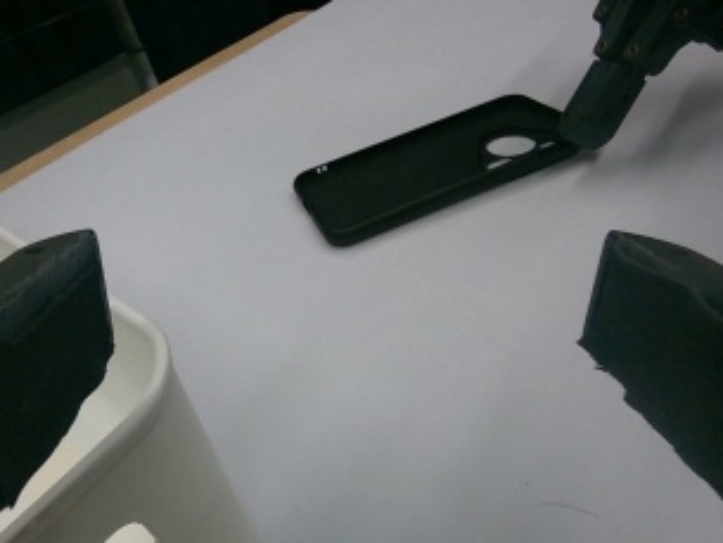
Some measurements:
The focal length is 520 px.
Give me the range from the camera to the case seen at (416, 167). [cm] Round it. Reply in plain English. Seen from the camera, the case seen at (416, 167) lies at a depth of 33 centimetres.
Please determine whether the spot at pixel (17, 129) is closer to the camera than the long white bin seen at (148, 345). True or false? false
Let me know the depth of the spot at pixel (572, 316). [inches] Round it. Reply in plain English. Relative to the camera, the spot at pixel (572, 316) sits at a depth of 9 inches.
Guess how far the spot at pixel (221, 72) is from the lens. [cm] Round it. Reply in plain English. The spot at pixel (221, 72) is at a depth of 55 centimetres.
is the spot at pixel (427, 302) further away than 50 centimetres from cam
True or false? false
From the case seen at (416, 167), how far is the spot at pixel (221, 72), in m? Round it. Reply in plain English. The estimated distance from the spot at pixel (221, 72) to the case seen at (416, 167) is 0.32 metres.
